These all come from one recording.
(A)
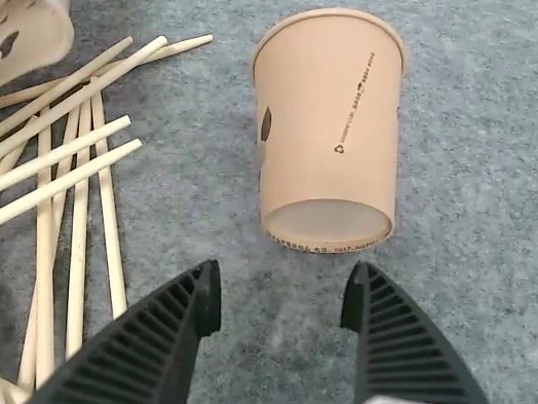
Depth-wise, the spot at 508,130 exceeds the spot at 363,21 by 73 mm.
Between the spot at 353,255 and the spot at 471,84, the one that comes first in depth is the spot at 353,255.
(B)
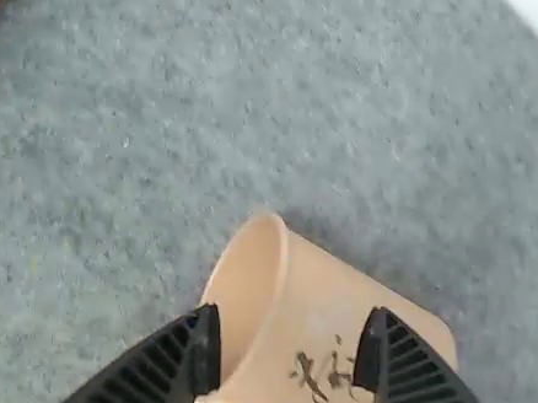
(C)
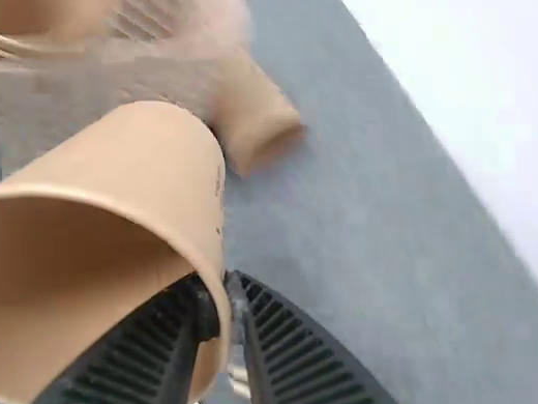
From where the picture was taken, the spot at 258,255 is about 384 mm away.
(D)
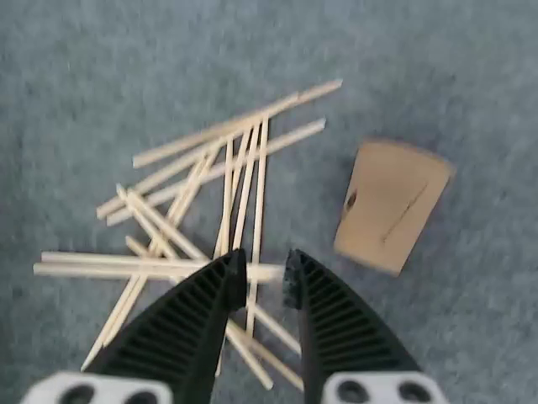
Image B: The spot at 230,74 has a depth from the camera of 251 mm.
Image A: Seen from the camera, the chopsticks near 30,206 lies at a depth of 184 mm.
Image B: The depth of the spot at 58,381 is 218 mm.
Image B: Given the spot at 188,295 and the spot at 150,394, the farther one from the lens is the spot at 188,295.
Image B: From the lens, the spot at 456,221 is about 268 mm away.
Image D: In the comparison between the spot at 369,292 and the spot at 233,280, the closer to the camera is the spot at 233,280.
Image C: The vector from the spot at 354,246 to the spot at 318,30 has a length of 232 mm.
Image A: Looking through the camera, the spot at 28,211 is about 198 mm away.
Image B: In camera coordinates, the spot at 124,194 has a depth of 233 mm.
